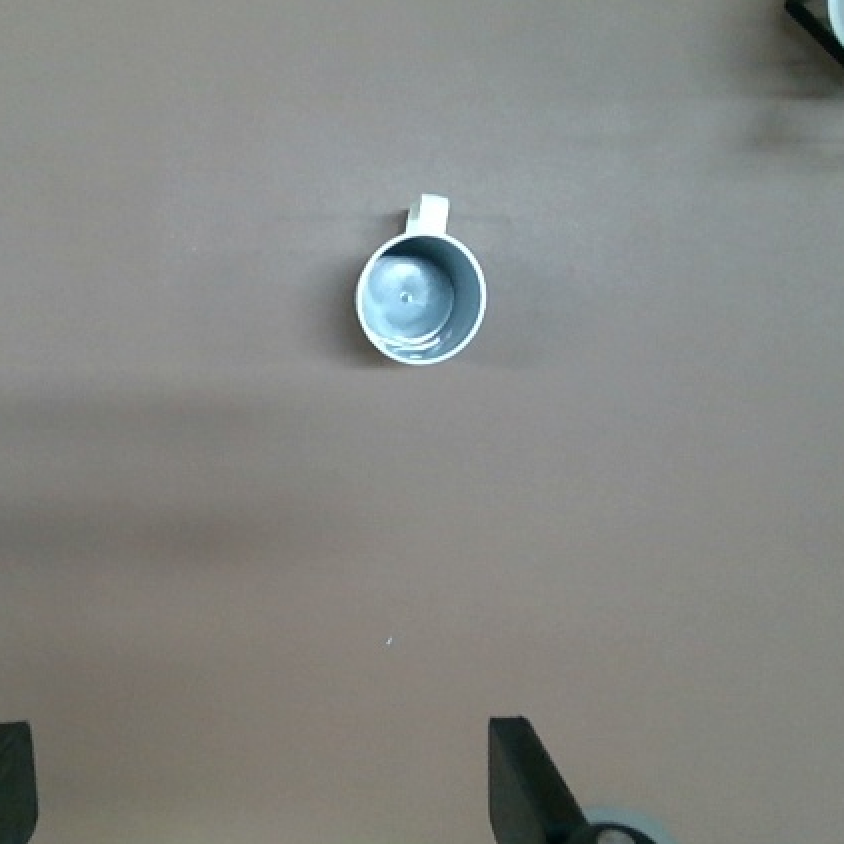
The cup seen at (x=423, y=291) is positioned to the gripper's right.
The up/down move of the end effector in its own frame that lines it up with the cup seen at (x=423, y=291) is 128 mm up.
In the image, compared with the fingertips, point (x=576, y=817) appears lower.
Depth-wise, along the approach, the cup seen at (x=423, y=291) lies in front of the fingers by 419 mm.
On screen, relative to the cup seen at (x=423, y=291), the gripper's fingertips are lower.
